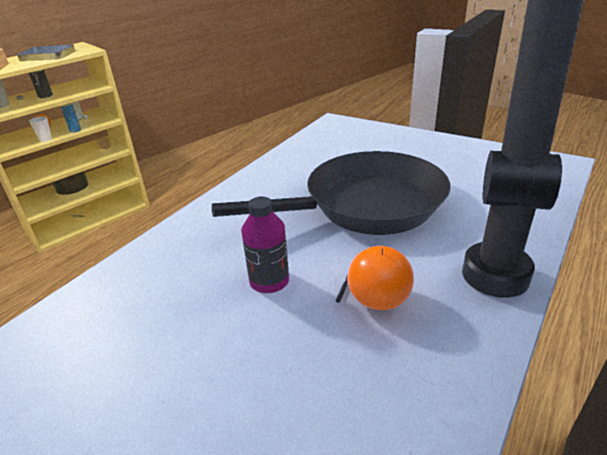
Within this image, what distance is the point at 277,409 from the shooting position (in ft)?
1.575

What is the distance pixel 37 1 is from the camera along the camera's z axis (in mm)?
2243

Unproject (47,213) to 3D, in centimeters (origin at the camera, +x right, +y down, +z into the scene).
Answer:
(-122.9, -6.6, 212.2)

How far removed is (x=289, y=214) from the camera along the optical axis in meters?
0.792

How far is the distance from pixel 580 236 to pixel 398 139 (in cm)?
148.7

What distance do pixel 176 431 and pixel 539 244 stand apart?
1.857ft

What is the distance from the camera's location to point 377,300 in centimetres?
55.5

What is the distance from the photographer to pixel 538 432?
1331mm

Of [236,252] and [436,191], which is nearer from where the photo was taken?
[236,252]

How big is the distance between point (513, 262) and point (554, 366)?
1154mm

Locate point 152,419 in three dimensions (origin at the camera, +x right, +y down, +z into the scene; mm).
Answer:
(-161, 205, 476)

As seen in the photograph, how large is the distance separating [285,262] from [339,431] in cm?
23.5

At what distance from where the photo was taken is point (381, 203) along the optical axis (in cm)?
80.0

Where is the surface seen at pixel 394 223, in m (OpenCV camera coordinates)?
(0.138, -0.007, 0.696)

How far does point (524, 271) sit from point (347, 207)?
0.998 ft

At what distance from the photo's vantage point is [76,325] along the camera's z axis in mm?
594

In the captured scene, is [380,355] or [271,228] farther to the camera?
[271,228]

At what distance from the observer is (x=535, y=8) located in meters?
0.470

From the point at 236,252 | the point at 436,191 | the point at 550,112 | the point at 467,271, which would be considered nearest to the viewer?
the point at 550,112

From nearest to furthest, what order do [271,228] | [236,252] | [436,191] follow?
[271,228] → [236,252] → [436,191]

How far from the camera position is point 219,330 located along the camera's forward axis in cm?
57.6

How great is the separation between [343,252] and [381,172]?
249 millimetres

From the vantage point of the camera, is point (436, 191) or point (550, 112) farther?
point (436, 191)
